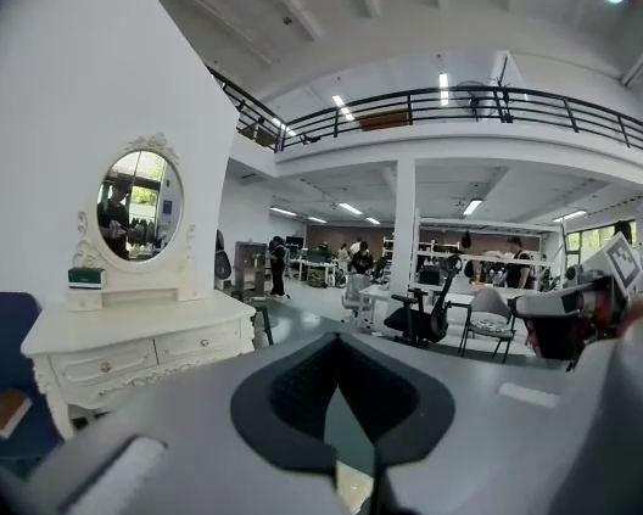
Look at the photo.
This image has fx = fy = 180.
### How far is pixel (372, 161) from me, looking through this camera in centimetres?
224 cm.

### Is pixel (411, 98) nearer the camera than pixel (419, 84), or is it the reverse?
Pixel (411, 98).

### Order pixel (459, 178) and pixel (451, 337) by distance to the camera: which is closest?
Pixel (451, 337).

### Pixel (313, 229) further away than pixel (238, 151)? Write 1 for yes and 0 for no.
1

